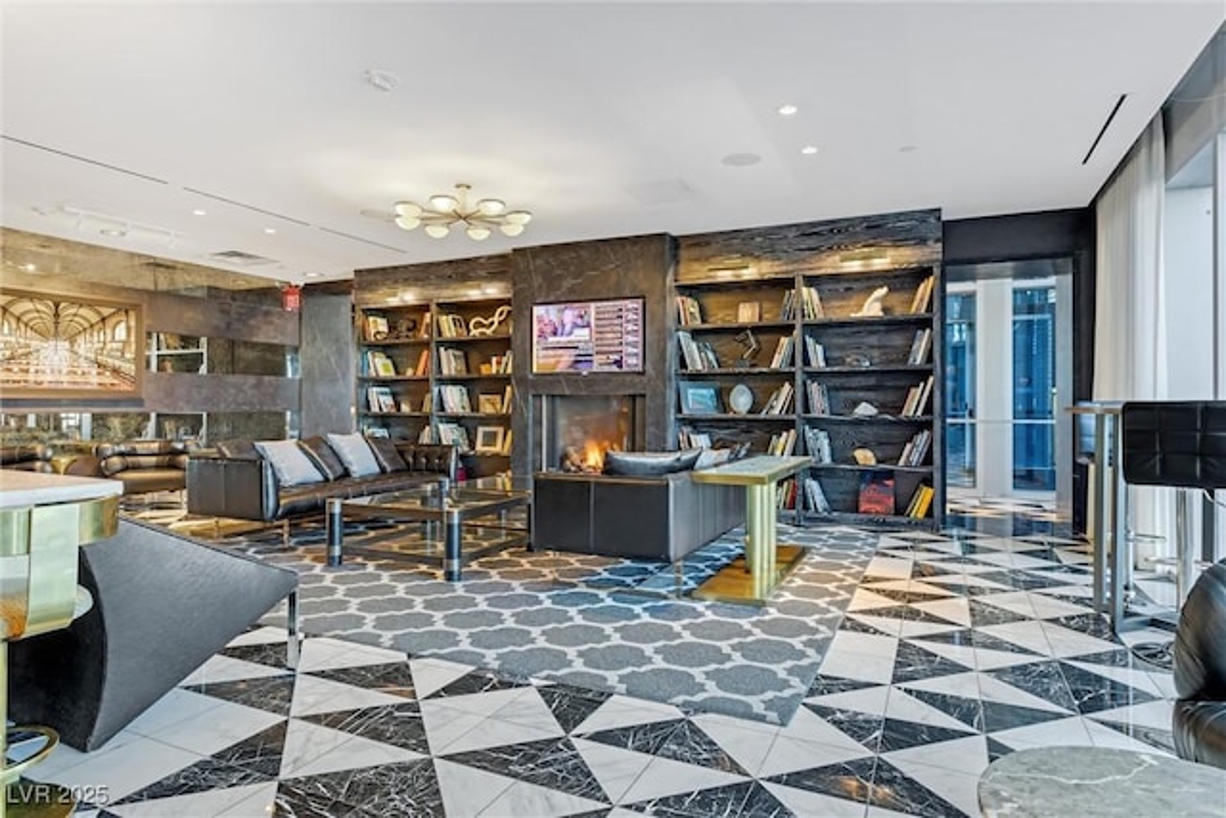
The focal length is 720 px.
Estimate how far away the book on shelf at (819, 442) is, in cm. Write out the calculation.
Edge pixels: (815, 427), (821, 463)
Real span ≈ 31.8 cm
Apparent span = √((821 - 815)² + (463 - 427)²) = 36 px
Distance = focal length × real span / apparent span = 720 × 31.8 / 36 = 636.0 cm
